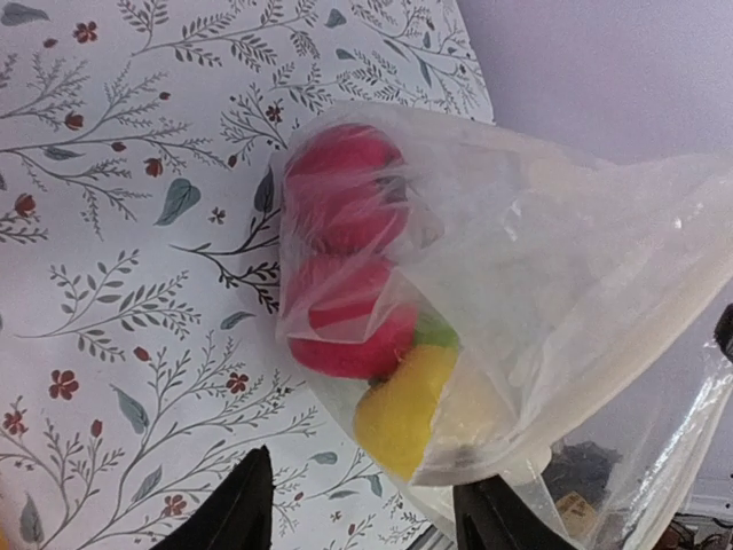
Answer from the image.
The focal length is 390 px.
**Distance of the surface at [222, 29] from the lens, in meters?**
0.228

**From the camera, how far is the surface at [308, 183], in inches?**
7.9

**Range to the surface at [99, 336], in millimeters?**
170

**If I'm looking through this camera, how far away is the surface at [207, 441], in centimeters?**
20.6

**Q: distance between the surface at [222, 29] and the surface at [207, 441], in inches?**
10.7

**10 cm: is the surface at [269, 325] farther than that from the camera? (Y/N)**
Y

